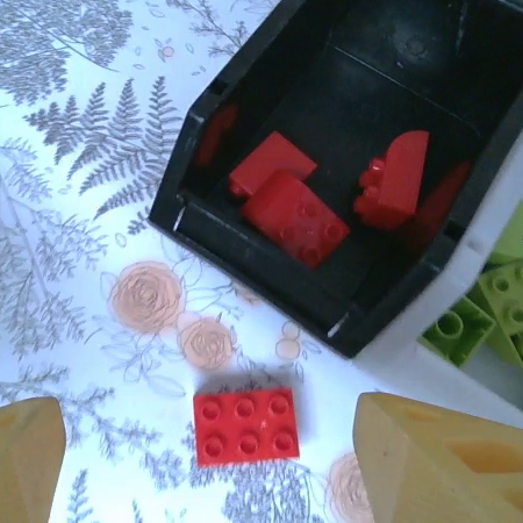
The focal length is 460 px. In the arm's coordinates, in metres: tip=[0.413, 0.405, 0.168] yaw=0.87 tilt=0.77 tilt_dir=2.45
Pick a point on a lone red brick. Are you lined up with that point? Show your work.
Lone red brick: pixel (246, 425)
Where the gripper would land, going straight down: (211, 406)
Error right in the image ≈ 0.016 m
Error up in the image ≈ -0.008 m
Image right, in the arm's axes = (cos(yaw), sin(yaw)) = (cos(0.87), sin(0.87)) = (0.645, 0.764)
Image up, in the arm's axes = (-sin(yaw), cos(yaw)) = (-0.764, 0.645)
Move = error right × image right + error up × image up = 0.016 × (0.645, 0.764) + (-0.008) × (-0.764, 0.645) = (0.016, 0.007) m
New position = tip + move = (0.413, 0.405) + (0.016, 0.007) = (0.429, 0.412) m
Length of the move = √(0.016² + 0.007²) = 0.017 m
Lined up (within 0.02 m)? 0.017 < 0.02, so yes
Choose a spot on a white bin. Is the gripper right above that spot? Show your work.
White bin: pixel (480, 366)
Where the gripper would land, going straight down: (211, 406)
Error right in the image ≈ 0.140 m
Error up in the image ≈ 0.017 m
Image right, in the arm's axes = (cos(yaw), sin(yaw)) = (cos(0.87), sin(0.87)) = (0.645, 0.764)
Image up, in the arm's axes = (-sin(yaw), cos(yaw)) = (-0.764, 0.645)
Move = error right × image right + error up × image up = 0.140 × (0.645, 0.764) + 0.017 × (-0.764, 0.645) = (0.077, 0.118) m
New position = tip + move = (0.413, 0.405) + (0.077, 0.118) = (0.490, 0.523) m
Length of the move = √(0.077² + 0.118²) = 0.141 m
Lined up (within 0.02 m)? 0.141 ≥ 0.02, so no
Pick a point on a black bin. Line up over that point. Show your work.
Black bin: pixel (480, 59)
Where the gripper would land, going straight down: (211, 406)
Error right in the image ≈ 0.143 m
Error up in the image ≈ 0.168 m
Image right, in the arm's axes = (cos(yaw), sin(yaw)) = (cos(0.87), sin(0.87)) = (0.645, 0.764)
Image up, in the arm's axes = (-sin(yaw), cos(yaw)) = (-0.764, 0.645)
Move = error right × image right + error up × image up = 0.143 × (0.645, 0.764) + 0.168 × (-0.764, 0.645) = (-0.036, 0.218) m
New position = tip + move = (0.413, 0.405) + (-0.036, 0.218) = (0.377, 0.623) m
Length of the move = √((-0.036)² + 0.218²) = 0.221 m
Lined up already (within 0.02 m)? 0.221 ≥ 0.02, so no
